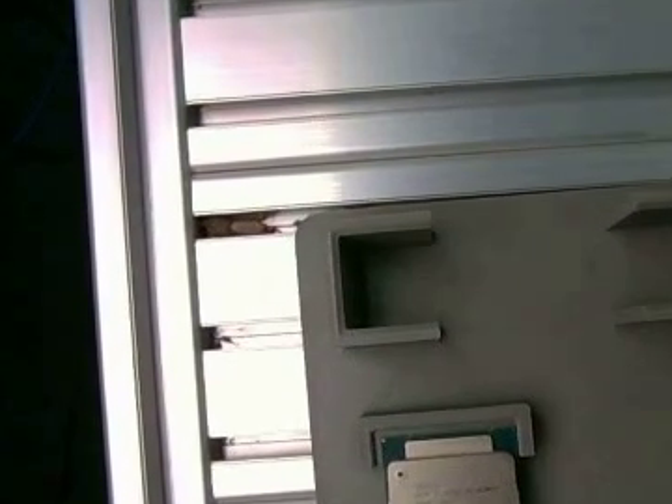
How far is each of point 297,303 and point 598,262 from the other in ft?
0.35

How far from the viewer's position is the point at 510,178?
0.862 feet

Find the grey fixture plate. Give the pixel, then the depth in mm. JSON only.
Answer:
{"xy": [618, 415], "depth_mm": 242}

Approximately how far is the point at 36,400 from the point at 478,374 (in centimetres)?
103.3

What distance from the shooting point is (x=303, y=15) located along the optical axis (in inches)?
10.97

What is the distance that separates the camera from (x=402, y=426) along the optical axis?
0.24 meters

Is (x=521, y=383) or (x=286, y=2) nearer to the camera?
(x=521, y=383)

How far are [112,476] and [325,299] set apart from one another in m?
0.10

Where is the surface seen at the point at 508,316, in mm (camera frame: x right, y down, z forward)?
(60, 22, 251)

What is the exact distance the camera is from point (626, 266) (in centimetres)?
24.7

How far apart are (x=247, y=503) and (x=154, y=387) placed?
54mm

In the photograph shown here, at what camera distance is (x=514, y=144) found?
264 millimetres

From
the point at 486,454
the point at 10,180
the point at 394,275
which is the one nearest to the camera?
the point at 486,454

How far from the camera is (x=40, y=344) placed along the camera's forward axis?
3.765 ft

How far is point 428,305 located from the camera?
0.26m

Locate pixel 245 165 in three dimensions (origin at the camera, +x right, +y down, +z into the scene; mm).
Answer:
(-32, -30, 277)

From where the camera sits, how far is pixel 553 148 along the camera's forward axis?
0.26 m

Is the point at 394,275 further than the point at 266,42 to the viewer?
No
